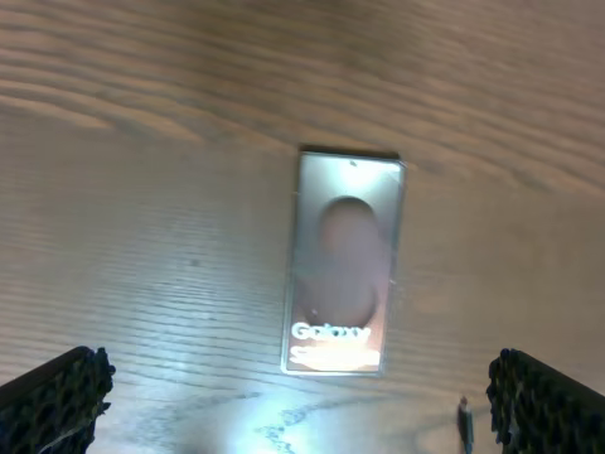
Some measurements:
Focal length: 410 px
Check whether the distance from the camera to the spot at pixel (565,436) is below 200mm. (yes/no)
yes
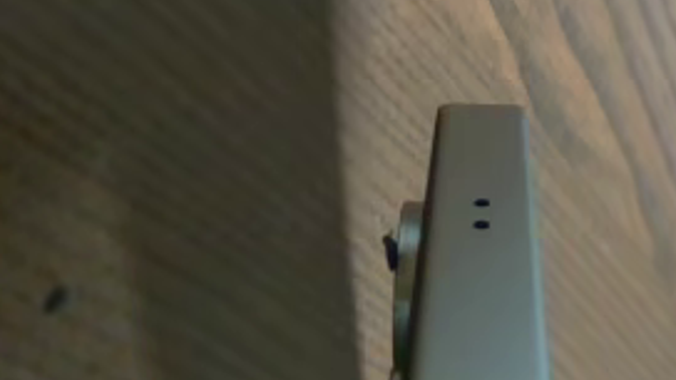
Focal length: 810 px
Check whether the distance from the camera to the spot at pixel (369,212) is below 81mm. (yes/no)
no
